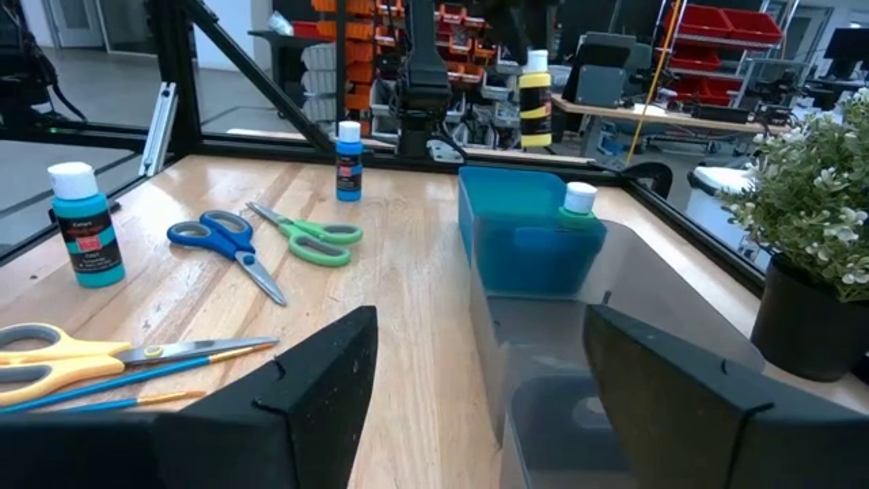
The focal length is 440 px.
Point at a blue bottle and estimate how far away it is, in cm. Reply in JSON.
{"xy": [79, 204], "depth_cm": 33.6}
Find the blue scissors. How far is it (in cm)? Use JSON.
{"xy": [222, 232], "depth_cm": 45.4}
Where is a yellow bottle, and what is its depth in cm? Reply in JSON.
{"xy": [535, 80], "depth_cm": 46.5}
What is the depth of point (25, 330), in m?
0.30
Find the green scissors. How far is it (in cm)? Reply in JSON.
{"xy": [315, 238], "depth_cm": 46.4}
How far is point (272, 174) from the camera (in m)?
0.65
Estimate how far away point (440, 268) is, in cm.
45.4
